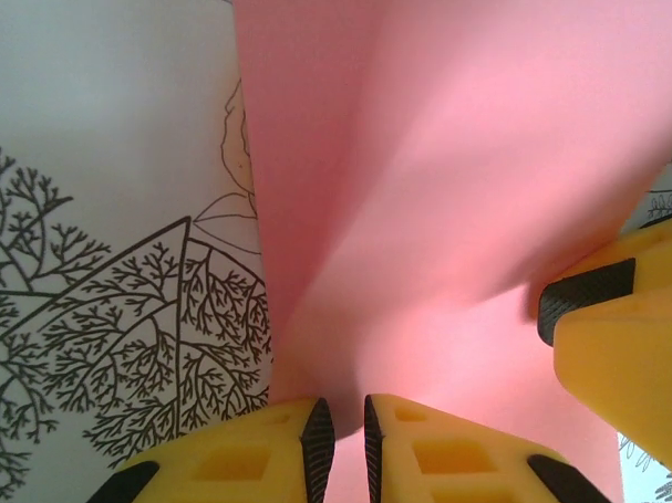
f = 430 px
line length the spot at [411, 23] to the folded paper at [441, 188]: 3 centimetres
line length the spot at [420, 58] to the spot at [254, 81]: 3 centimetres
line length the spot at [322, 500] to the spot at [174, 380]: 4 centimetres
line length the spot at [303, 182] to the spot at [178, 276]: 3 centimetres
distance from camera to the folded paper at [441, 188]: 9 centimetres
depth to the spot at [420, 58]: 9 centimetres
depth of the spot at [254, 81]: 7 centimetres
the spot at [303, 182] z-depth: 8 centimetres
